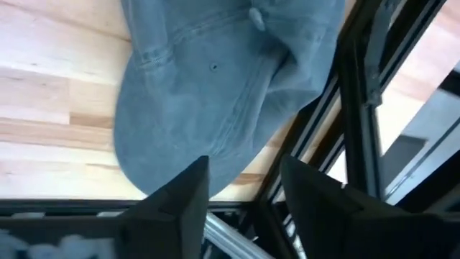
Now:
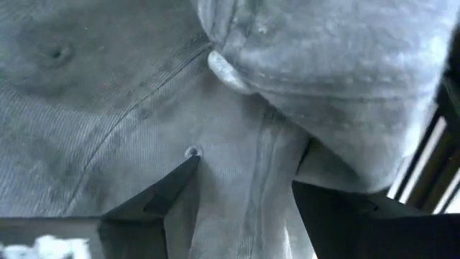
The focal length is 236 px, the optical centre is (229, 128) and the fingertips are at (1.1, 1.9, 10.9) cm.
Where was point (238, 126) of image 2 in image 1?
[245, 52]
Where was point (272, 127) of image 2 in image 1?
[262, 55]
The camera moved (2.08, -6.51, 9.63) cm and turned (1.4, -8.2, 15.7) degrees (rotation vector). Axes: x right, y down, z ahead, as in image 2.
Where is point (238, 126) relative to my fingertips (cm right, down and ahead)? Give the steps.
Match in image 1: (245, 52)
Lens distortion: small
With the camera's turn undone = (245, 52) rotated by (-1.4, 8.2, -15.7) degrees = (258, 51)
Parallax in y = 51 - 126 = -75 px
Pixels from centre = 51 - 128 = -77 px
Depth = (focal length × move down - pixels from centre × move ahead) / parallax = (236 × (-6.51) - (-77) × 9.63) / (-75) = (-1536.36 - (-741.51)) / (-75) = -794.85 / (-75) = 10.6 cm
Right of the camera = (x - centre x) × depth / focal length = (238 - 229) × 10.6 / 236 = 0.4 cm
Down from the camera = (y - centre y) × depth / focal length = (126 - 128) × 10.6 / 236 = -0.1 cm
Offset = (right, down, depth) - fingertips = (0.4, -0.1, 10.6) - (1.1, 1.9, 10.9) = (-0.7, -2.0, -0.3) cm
Between the fingers? no
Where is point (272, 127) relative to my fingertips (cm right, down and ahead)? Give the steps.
Match in image 1: (262, 55)
Lens distortion: small
With the camera's turn undone = (262, 55) rotated by (-1.4, 8.2, -15.7) degrees = (276, 49)
Parallax in y = 49 - 127 = -78 px
Pixels from centre = 49 - 128 = -79 px
Depth = (focal length × move down - pixels from centre × move ahead) / parallax = (236 × (-6.51) - (-79) × 9.63) / (-78) = (-1536.36 - (-760.77)) / (-78) = -775.59 / (-78) = 9.9 cm
Right of the camera = (x - centre x) × depth / focal length = (272 - 229) × 9.9 / 236 = 1.8 cm
Down from the camera = (y - centre y) × depth / focal length = (127 - 128) × 9.9 / 236 = 0.0 cm
Offset = (right, down, depth) - fingertips = (1.8, 0.0, 9.9) - (1.1, 1.9, 10.9) = (0.7, -1.9, -1.0) cm
Between the fingers? no
